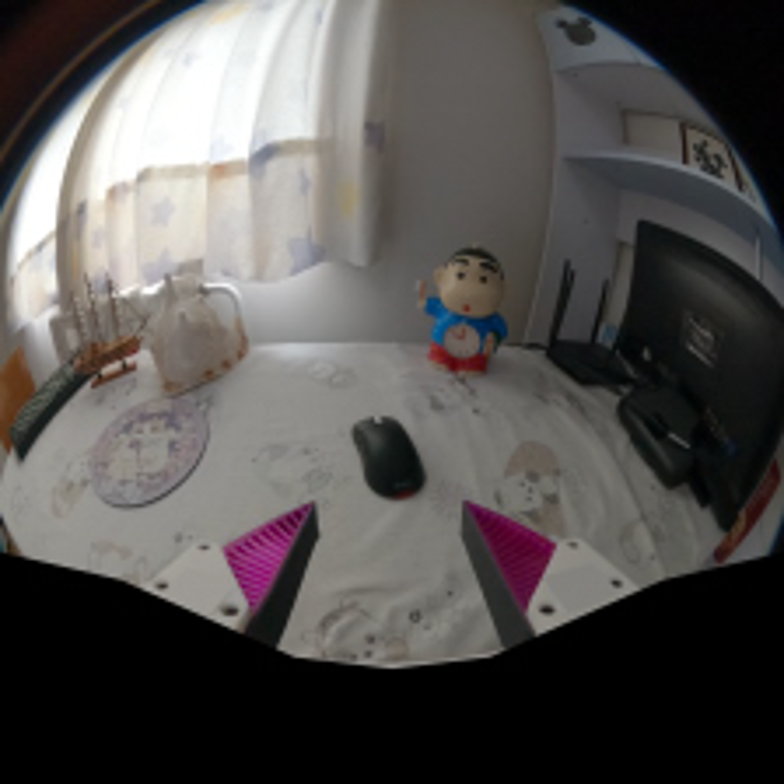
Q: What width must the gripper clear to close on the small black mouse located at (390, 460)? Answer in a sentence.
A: To grasp the small black mouse located at (390, 460), the gripper must open about 2.3 inches.
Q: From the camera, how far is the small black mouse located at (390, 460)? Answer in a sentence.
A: In camera coordinates, the small black mouse located at (390, 460) has a depth of 13.1 inches.
